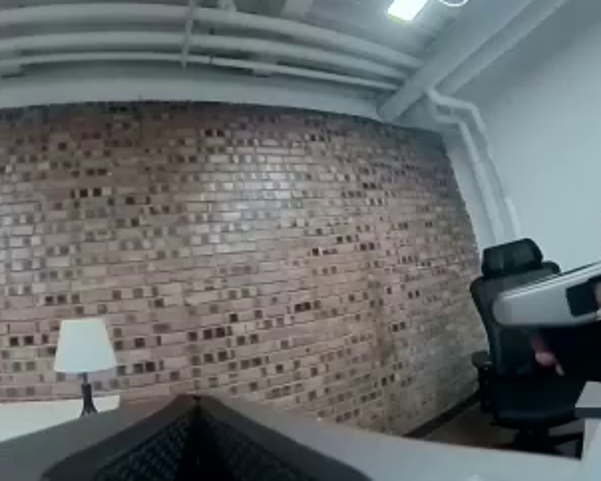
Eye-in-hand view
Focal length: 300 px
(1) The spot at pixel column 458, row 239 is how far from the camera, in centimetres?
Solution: 270.6 cm.
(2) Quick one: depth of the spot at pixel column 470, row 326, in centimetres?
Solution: 252.2 cm.
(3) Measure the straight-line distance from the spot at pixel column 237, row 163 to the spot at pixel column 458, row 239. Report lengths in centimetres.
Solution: 204.6 cm.
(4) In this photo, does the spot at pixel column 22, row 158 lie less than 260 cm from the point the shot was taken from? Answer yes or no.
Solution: Yes.
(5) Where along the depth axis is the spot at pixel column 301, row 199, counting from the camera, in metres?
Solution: 1.905 m.
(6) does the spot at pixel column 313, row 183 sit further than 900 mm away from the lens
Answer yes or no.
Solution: Yes.
